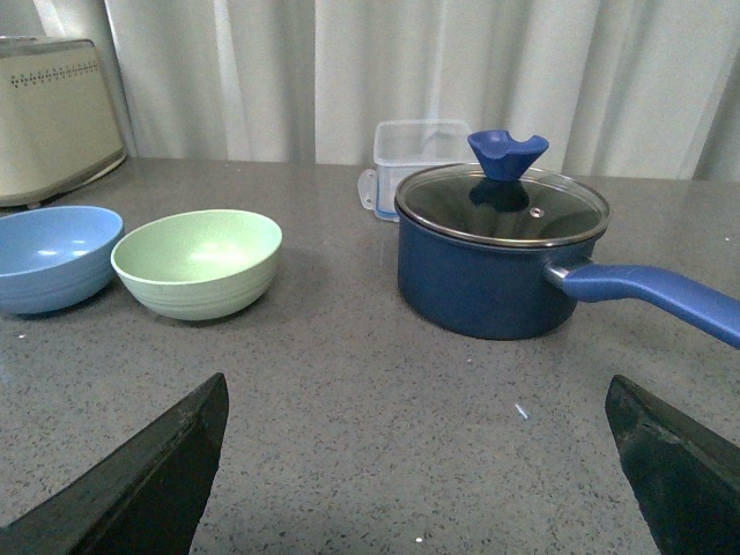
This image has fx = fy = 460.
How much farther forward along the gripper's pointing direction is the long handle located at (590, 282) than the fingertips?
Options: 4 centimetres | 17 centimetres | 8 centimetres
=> 17 centimetres
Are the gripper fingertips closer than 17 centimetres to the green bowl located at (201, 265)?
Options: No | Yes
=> No
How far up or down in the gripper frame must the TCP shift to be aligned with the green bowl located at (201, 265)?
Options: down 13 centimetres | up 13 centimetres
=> down 13 centimetres
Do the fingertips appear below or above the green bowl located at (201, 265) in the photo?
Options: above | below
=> below
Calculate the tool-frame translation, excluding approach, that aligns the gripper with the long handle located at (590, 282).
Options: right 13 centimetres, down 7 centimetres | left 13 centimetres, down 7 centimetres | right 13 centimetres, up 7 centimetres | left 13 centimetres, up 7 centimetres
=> right 13 centimetres, down 7 centimetres
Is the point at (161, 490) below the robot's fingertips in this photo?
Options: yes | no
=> yes
